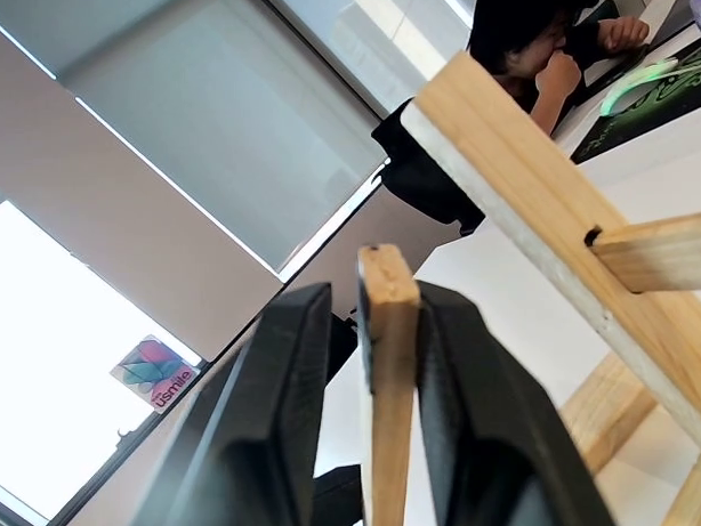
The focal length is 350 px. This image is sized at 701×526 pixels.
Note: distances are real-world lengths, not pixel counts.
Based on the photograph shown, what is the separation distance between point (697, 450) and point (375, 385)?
0.684 feet

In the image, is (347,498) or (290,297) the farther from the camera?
(347,498)

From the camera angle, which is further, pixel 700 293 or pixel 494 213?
pixel 700 293

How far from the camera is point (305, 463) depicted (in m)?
0.069

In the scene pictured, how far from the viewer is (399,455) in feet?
0.312

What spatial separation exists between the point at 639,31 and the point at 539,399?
3.631 feet

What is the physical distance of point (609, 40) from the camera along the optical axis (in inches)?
33.64

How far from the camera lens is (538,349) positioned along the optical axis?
0.325 metres

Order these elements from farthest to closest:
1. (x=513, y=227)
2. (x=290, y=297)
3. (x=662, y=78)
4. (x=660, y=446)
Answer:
(x=662, y=78) → (x=660, y=446) → (x=513, y=227) → (x=290, y=297)

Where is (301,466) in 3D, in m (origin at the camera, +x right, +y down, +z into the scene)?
(-0.009, 0.040, 0.066)

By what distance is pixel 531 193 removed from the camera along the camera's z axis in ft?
0.443

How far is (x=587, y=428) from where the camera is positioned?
206 millimetres

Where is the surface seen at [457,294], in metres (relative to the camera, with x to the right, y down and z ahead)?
(0.026, 0.008, 0.085)

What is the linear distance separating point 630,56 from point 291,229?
1414mm

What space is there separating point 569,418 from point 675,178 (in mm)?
305

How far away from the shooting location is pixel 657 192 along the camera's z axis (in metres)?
0.365

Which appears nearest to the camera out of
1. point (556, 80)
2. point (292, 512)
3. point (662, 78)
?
point (292, 512)

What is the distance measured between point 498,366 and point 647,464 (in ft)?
0.680

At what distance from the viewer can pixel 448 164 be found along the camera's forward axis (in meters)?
0.147

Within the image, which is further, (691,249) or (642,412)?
(642,412)

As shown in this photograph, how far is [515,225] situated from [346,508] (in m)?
0.146

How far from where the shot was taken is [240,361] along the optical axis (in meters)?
0.066

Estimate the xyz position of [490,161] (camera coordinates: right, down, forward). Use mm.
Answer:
(55, -40, 137)
